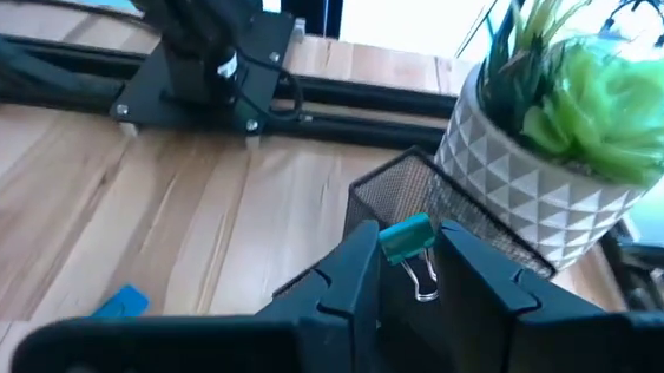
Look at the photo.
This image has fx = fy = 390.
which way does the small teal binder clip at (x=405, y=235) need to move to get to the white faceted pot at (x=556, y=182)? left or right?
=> right
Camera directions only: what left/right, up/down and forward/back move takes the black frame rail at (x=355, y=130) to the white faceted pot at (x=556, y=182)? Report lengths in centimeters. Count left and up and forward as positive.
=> (-11, -4, -15)
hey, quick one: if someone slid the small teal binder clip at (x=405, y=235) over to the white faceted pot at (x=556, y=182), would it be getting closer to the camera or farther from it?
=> farther
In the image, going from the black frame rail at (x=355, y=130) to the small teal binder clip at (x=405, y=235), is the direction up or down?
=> down
